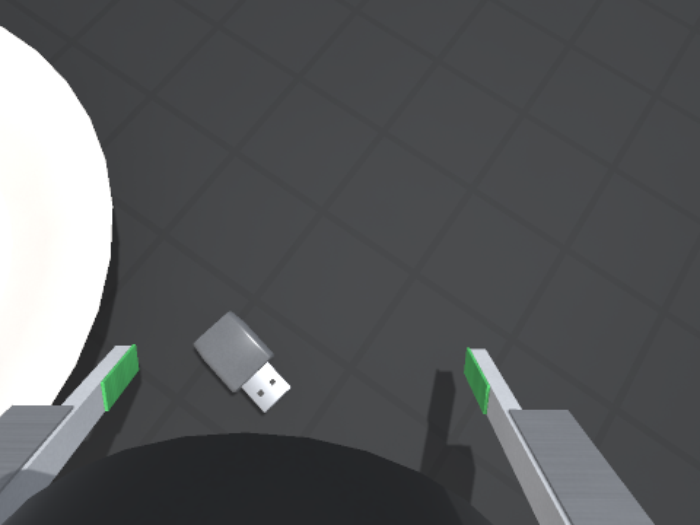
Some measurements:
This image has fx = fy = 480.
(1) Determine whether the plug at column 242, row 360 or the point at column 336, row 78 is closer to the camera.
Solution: the plug at column 242, row 360
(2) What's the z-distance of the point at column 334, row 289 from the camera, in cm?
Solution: 17.8 cm
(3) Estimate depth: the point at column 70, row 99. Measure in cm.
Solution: 16.6 cm
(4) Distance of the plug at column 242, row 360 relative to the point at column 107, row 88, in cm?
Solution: 12.6 cm
